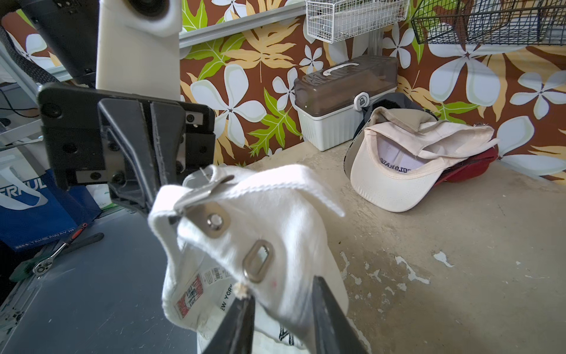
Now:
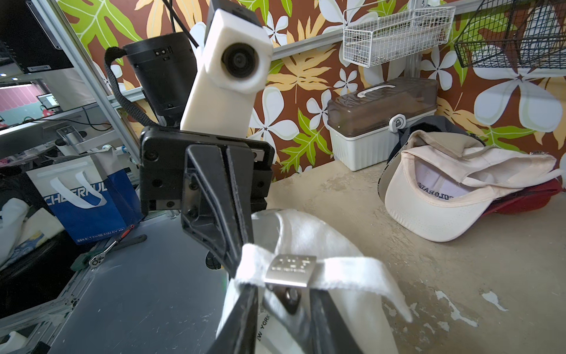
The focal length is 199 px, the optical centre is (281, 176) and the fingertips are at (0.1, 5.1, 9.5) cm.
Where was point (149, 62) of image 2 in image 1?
[50, 16]
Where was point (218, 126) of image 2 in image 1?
[141, 84]
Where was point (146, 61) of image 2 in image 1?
[46, 14]
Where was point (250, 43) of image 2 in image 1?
out of view
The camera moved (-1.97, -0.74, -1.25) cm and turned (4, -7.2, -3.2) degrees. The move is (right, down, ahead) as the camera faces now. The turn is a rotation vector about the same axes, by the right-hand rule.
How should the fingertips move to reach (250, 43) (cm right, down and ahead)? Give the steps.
Same point in image 1: out of view, so can't triangulate
Depth by eye ~ 10.9 cm
Right of the camera ~ -1.7 cm
Down from the camera ~ -6.8 cm
From the fingertips = (right, down, depth) - fingertips = (-1.7, -6.8, 10.9) - (0.1, 5.1, 9.5) = (-1.8, -11.9, 1.4) cm
Between the fingers? no
